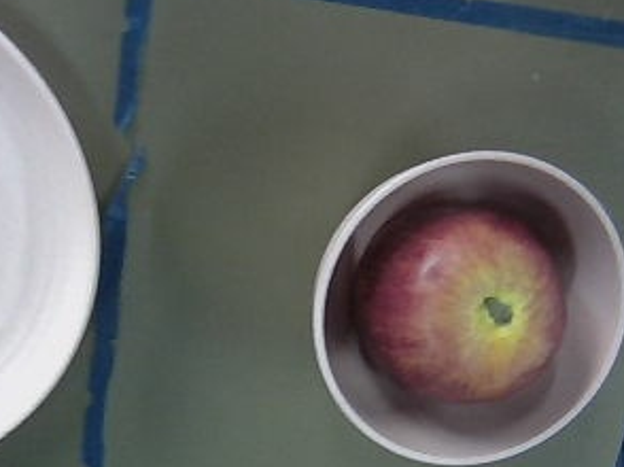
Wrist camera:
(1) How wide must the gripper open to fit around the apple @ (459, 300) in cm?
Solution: 7.6 centimeters
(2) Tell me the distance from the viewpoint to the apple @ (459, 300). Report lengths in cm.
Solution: 35.3 centimeters
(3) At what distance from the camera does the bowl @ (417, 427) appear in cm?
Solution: 39.3 centimeters
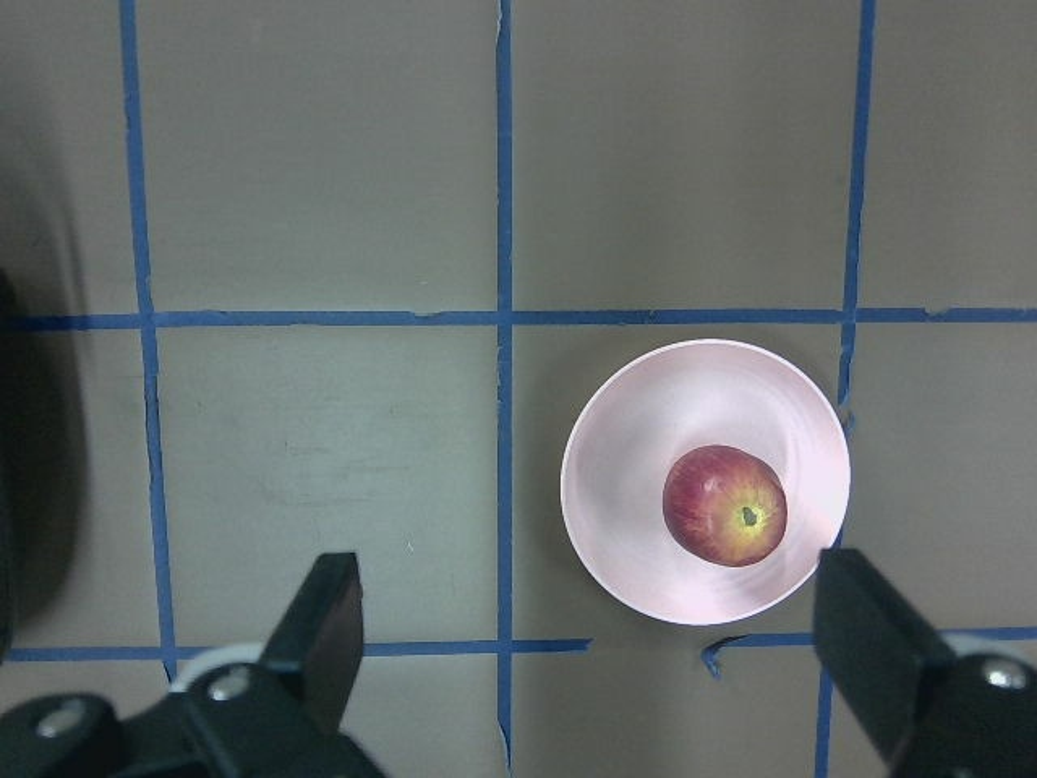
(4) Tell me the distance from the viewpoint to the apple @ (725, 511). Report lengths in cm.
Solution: 46.5 centimeters
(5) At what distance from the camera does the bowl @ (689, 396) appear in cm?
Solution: 52.1 centimeters
